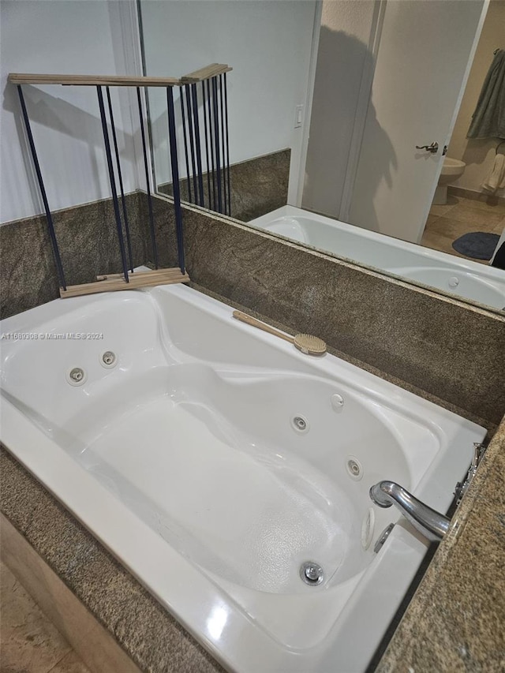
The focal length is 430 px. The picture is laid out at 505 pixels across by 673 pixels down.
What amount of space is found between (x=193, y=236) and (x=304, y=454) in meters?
0.93

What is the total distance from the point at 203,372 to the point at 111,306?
1.43 feet

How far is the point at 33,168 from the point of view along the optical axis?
1.38m

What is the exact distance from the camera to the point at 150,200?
170 cm

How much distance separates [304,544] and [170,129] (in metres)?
1.47

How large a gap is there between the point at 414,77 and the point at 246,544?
1.41 m

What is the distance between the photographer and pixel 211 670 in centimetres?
71

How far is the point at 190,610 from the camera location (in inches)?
30.1

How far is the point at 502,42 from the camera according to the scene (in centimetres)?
97

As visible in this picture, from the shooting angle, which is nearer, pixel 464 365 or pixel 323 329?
pixel 464 365

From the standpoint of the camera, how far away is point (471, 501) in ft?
2.10

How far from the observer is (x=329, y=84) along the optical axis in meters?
1.31

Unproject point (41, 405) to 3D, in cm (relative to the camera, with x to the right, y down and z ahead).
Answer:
(-71, 23, 145)

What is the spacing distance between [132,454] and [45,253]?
2.57 feet

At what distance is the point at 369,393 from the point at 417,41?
948mm

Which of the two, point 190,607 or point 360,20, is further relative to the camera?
point 360,20

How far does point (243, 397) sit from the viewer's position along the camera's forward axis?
1.61 metres

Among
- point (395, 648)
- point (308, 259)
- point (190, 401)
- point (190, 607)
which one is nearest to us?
point (395, 648)

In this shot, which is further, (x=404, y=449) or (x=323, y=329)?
(x=323, y=329)

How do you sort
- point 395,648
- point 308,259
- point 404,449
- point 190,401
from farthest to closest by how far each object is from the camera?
1. point 190,401
2. point 308,259
3. point 404,449
4. point 395,648

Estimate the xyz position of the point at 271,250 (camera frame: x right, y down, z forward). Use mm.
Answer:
(64, -298, 1484)

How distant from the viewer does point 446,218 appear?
117cm

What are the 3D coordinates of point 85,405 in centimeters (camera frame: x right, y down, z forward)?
(-61, 26, 157)
